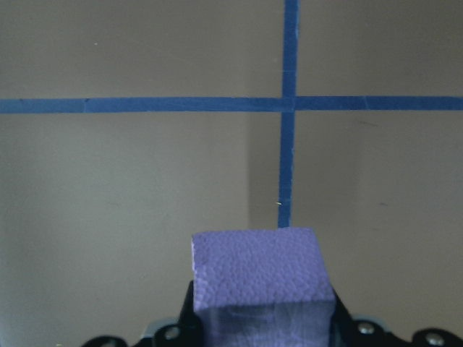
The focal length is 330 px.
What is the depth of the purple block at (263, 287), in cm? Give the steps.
Physical size ~ 5.7 cm
Endpoints: (195, 290), (331, 286)
Size in the image = sqrt((331 - 195)**2 + (290 - 286)**2) = 136 px
Depth = focal length * physical size / size in the image = 330 * 5.7 / 136 = 13.8 cm
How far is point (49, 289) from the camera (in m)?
0.262
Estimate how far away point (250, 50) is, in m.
0.225
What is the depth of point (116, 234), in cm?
25.4
